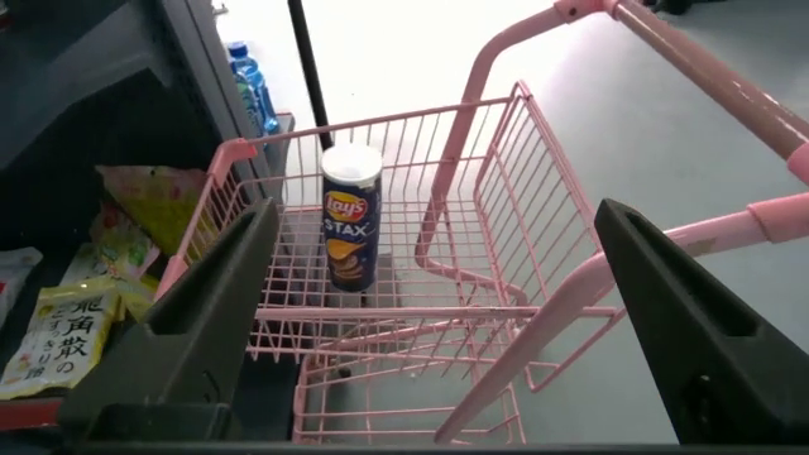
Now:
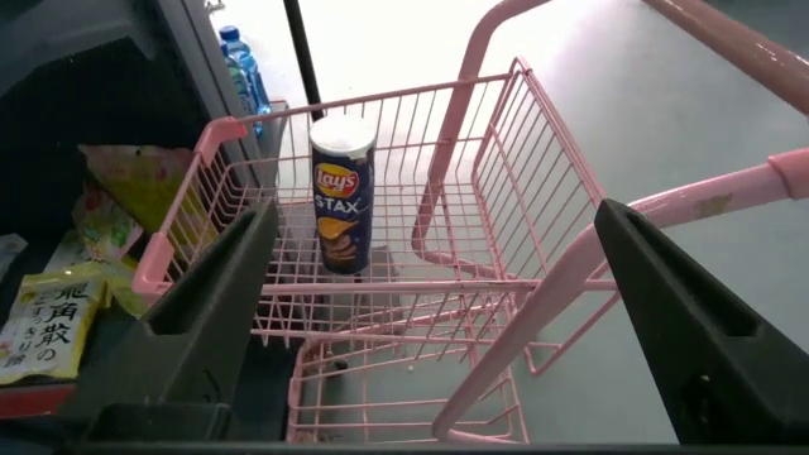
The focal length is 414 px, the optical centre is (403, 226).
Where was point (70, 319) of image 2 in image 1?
[86, 332]
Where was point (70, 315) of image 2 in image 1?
[86, 328]
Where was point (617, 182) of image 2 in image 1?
[617, 191]
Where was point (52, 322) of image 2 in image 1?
[70, 336]
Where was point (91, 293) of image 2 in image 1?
[106, 307]
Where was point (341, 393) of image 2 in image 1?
[345, 401]
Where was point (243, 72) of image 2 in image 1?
[251, 88]
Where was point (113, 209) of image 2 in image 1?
[130, 228]
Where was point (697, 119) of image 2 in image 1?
[696, 128]
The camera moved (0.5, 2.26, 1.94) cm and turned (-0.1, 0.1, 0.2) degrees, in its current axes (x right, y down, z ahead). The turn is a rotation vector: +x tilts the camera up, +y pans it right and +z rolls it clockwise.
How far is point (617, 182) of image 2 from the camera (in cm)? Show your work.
In image 1: (617, 191)
Lens distortion: small
With the camera's turn undone = (617, 191) rotated by (0.1, -0.1, -0.2) degrees = (616, 190)
Disparity in y = 190 − 182 = 8 px, too small to triangulate
Depth by eye ≈ 147.8 cm
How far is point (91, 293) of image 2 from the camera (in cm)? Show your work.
In image 1: (106, 307)
Lens distortion: small
With the camera's turn undone = (106, 307) rotated by (0.1, -0.1, -0.2) degrees = (105, 307)
Disparity in x = 105 − 91 = 14 px
Pixels from centre = 105 − 403 = -298 px
Depth = (focal length × move right − pixels from centre × move ahead) ÷ disparity = (414 × 0.5 − (-298) × 1.94) ÷ 14 = (207 − (-578.12)) ÷ 14 = 785.12 ÷ 14 = 56.1 cm
